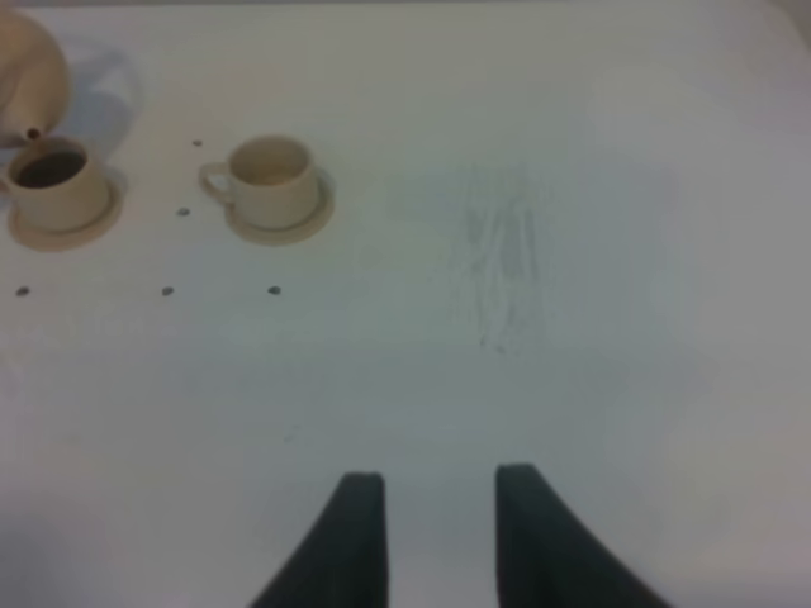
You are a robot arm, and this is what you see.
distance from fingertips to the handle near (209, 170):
433 mm
